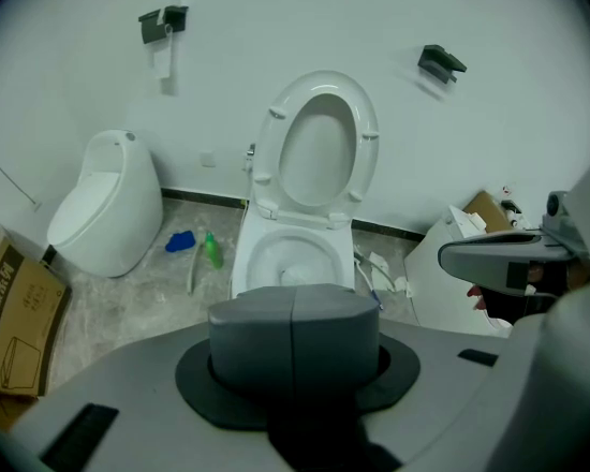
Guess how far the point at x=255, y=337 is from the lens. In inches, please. Depth: 2.7 in.
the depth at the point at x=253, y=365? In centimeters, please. The point at x=253, y=365 sits about 6.8 cm away.
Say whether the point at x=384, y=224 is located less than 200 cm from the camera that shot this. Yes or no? yes
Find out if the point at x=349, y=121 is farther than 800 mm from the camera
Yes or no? no
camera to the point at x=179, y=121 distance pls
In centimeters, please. It's 61.6 cm away.
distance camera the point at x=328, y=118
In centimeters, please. About 39.0 cm from the camera.
